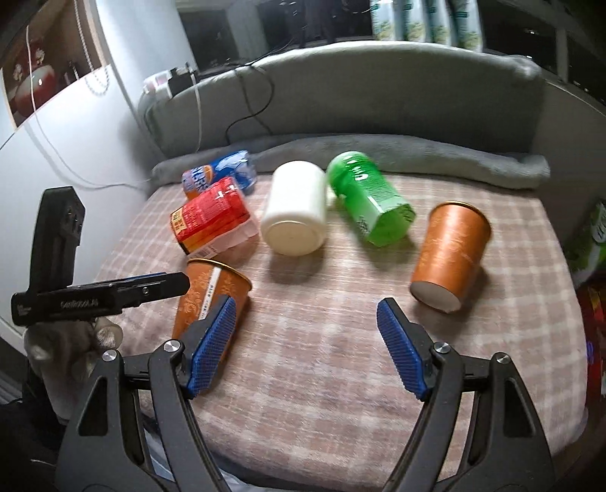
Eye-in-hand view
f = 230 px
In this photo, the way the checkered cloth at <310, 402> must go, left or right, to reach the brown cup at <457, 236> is right.
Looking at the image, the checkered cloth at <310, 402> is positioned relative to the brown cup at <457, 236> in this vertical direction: down.
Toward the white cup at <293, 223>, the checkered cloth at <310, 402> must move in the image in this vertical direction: up.
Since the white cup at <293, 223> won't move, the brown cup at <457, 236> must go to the left in the image to meet it.
